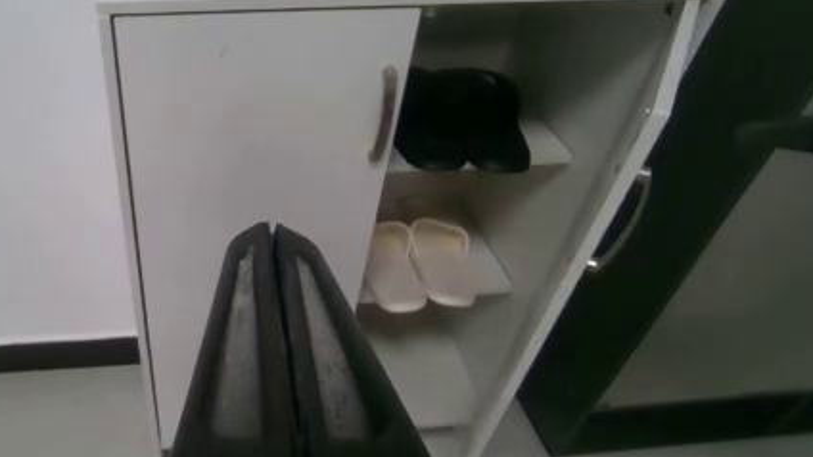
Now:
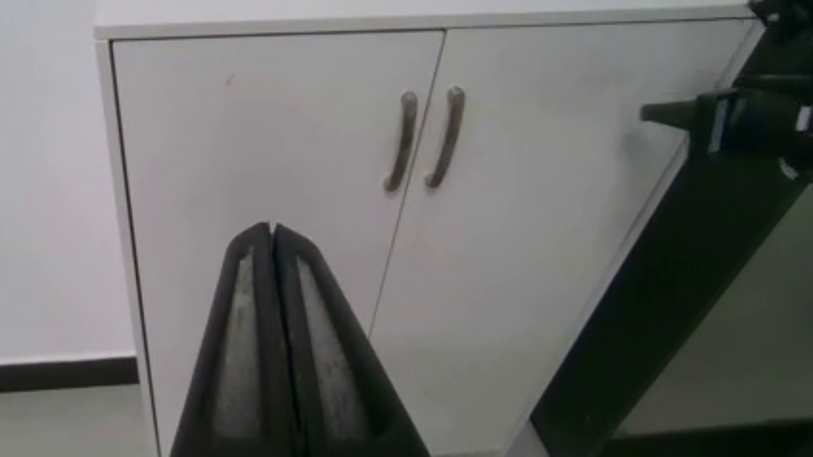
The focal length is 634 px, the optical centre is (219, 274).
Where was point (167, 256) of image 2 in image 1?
[165, 225]
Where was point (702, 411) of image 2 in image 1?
[681, 386]
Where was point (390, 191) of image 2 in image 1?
[373, 161]
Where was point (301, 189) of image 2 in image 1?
[291, 160]
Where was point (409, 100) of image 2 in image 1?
[389, 74]
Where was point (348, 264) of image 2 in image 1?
[335, 234]
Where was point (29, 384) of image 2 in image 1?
[32, 364]
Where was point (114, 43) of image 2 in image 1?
[115, 18]
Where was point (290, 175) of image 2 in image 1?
[280, 147]
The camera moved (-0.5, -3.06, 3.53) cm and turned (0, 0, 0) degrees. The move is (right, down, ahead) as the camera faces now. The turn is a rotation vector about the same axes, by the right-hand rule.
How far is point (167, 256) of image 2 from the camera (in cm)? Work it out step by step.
Match in image 1: (165, 225)
Lens distortion: small
Without the rotation = (165, 225) rotated by (0, 0, 0) degrees = (165, 225)
Parallax in y = 225 − 256 = -31 px
Pixels from centre = 225 − 274 = -49 px
Depth = (focal length × move down − pixels from centre × move ahead) / parallax = (634 × (-3.06) − (-49) × 3.53) / (-31) = (-1940.04 − (-172.97)) / (-31) = -1767.07 / (-31) = 57.0 cm
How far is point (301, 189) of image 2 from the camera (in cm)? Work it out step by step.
Match in image 1: (291, 160)
Lens distortion: small
Without the rotation = (291, 160) rotated by (0, 0, 0) degrees = (291, 160)
Parallax in y = 160 − 189 = -29 px
Pixels from centre = 160 − 274 = -114 px
Depth = (focal length × move down − pixels from centre × move ahead) / parallax = (634 × (-3.06) − (-114) × 3.53) / (-29) = (-1940.04 − (-402.42)) / (-29) = -1537.62 / (-29) = 53.0 cm
